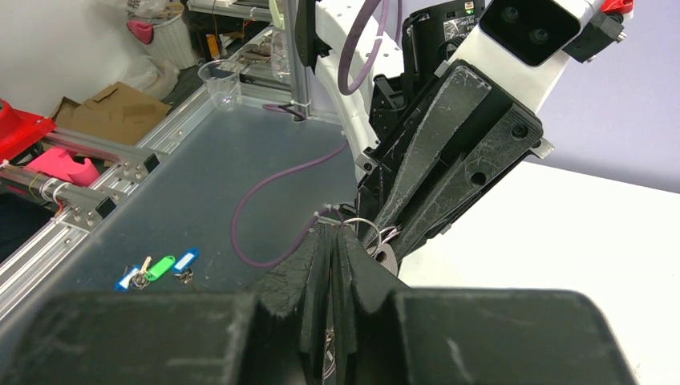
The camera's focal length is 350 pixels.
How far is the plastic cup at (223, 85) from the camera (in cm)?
79.0
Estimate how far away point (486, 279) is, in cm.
52.0
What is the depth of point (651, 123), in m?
0.578
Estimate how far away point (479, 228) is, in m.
0.583
